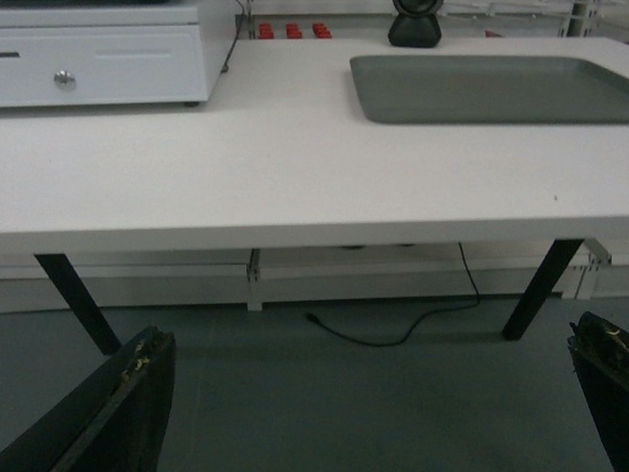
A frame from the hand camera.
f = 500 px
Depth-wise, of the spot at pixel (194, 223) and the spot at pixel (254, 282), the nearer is the spot at pixel (194, 223).
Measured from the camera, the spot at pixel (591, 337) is 9.4 cm away.
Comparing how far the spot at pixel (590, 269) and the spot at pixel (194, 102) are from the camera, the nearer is the spot at pixel (194, 102).
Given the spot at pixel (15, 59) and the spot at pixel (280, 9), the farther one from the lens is the spot at pixel (280, 9).
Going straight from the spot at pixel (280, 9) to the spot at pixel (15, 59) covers 93.6 cm.
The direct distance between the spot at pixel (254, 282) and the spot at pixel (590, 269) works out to 92.0 cm.
